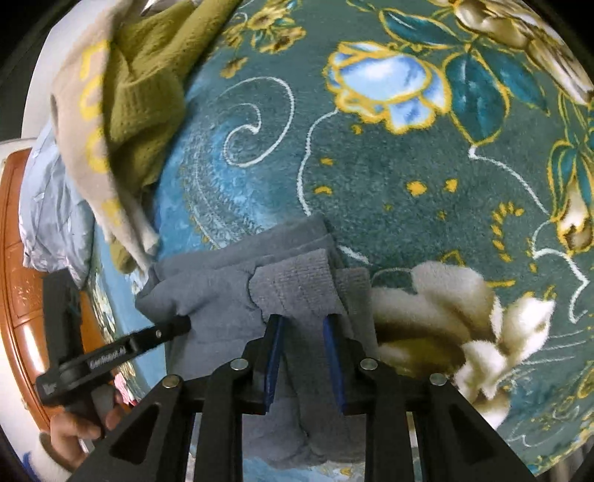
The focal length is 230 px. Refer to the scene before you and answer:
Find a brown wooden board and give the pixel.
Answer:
(14, 267)

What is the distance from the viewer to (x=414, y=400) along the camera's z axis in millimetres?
63

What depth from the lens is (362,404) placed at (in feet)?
0.21
